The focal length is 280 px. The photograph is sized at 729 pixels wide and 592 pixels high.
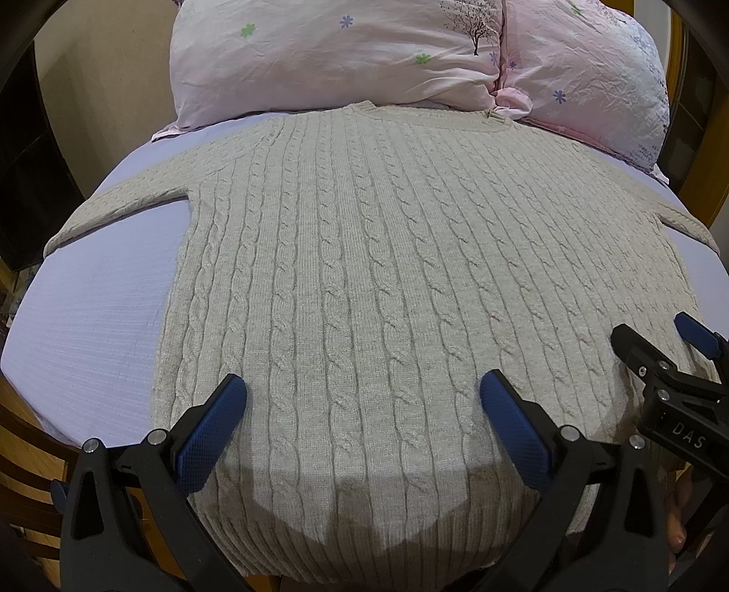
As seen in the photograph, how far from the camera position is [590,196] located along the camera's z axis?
200 millimetres

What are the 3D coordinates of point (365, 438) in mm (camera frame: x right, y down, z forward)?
(3, 51, 100)

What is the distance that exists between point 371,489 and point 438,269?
11.1cm

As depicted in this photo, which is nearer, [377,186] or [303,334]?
[303,334]

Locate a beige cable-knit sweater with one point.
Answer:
(365,273)

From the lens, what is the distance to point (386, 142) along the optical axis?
0.781 ft

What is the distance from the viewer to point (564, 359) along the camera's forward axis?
0.368 ft

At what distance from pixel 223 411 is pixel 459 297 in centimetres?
11.7

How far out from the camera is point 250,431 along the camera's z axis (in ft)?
0.329

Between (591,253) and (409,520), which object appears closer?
(409,520)

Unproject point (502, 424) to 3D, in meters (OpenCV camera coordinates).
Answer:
(0.052, 0.043, 0.087)

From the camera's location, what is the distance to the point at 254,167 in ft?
0.711

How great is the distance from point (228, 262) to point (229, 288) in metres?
0.020

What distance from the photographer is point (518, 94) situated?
316mm

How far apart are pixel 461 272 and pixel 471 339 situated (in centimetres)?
4.0

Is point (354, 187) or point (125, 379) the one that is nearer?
point (125, 379)

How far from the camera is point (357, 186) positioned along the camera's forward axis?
192mm

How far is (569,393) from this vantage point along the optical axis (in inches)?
4.00

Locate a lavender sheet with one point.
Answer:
(100, 310)
